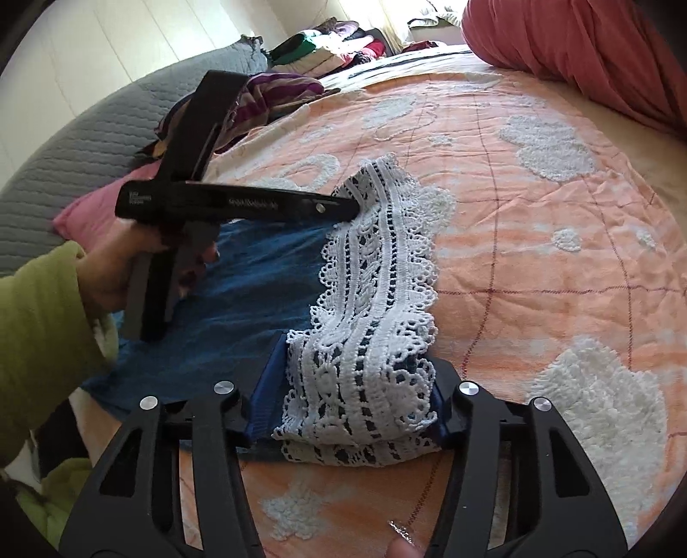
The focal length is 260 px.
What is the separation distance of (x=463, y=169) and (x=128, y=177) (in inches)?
37.26

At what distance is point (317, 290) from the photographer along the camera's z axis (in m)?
0.15

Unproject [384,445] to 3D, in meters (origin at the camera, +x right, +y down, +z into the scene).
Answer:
(0.014, 0.060, 0.078)

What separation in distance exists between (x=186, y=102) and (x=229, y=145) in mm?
232

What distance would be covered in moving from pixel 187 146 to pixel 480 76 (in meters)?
0.51

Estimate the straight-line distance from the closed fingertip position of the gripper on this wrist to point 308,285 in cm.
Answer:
4.7

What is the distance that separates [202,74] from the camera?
3.193ft

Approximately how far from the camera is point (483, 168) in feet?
0.60

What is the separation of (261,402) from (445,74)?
0.62 m

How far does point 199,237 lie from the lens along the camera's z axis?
0.15 meters

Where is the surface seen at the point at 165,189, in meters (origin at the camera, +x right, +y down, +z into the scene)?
(-0.095, -0.046, 0.113)

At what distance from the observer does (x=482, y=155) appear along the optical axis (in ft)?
0.64

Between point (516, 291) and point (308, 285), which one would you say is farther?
point (308, 285)

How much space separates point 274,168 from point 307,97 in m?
0.51

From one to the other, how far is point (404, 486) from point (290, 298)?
0.391ft

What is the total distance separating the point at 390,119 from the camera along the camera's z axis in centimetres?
33.8

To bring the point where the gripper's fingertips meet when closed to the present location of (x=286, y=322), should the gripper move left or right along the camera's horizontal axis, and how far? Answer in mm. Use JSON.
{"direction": "left", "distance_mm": 33}

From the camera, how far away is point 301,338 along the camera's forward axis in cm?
10.5

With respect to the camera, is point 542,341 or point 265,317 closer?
point 542,341

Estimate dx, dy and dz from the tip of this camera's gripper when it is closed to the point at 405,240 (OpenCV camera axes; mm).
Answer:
(32, -54, 7)

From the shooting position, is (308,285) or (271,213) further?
(308,285)

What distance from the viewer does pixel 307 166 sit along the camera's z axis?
1.097 ft

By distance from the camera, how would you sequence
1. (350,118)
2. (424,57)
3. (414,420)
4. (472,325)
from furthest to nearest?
(424,57), (350,118), (472,325), (414,420)

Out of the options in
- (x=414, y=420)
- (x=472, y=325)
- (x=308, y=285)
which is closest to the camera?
(x=414, y=420)

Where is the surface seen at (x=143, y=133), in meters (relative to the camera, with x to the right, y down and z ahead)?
(-0.826, -0.581, 0.740)

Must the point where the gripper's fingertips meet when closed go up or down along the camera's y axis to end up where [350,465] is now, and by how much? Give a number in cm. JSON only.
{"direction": "down", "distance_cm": 3.8}

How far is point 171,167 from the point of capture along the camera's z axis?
11.5 centimetres
